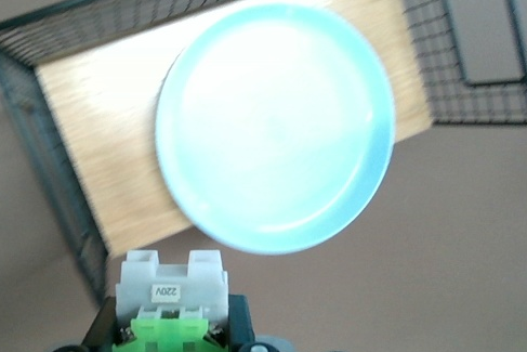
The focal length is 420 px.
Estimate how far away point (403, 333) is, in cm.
56.8
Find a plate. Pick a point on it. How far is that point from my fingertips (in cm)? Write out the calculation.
Where the fingertips would meet: pixel (176, 319), depth ≈ 16.4 cm
Plate: pixel (275, 113), depth ≈ 32.6 cm
Forward = object depth - fingertip depth = 32.6 - 16.4 = 16.2 cm
Right of the fingertips ≈ 6.7 cm
Down from the fingertips ≈ -9.9 cm
Distance = √(forward² + right² + down²) = √(16.2² + 6.7² + (-9.9)²) = 20.1 cm
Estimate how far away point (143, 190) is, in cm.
31.1
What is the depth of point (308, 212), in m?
0.34
